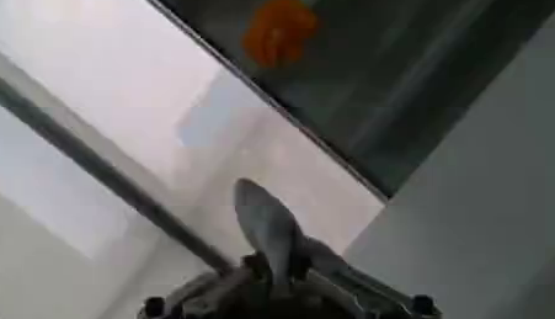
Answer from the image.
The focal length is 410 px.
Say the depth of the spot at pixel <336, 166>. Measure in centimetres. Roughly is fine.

173 cm

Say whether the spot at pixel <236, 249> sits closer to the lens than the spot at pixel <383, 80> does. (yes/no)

No

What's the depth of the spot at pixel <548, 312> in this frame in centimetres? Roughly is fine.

33 cm

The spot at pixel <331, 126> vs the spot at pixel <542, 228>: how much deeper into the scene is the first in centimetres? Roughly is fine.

110 cm

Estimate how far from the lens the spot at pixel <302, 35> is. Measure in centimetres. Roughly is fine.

107 cm

